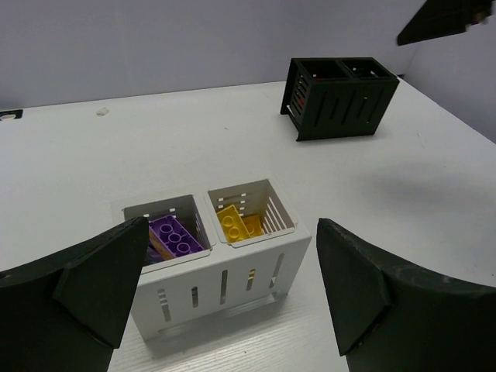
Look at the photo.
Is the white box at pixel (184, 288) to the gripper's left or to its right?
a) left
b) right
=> a) left
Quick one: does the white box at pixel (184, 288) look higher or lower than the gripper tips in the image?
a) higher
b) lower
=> b) lower
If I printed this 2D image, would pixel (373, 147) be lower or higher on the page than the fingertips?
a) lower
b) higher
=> b) higher
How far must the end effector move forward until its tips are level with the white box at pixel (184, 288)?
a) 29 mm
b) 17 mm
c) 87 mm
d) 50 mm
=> a) 29 mm
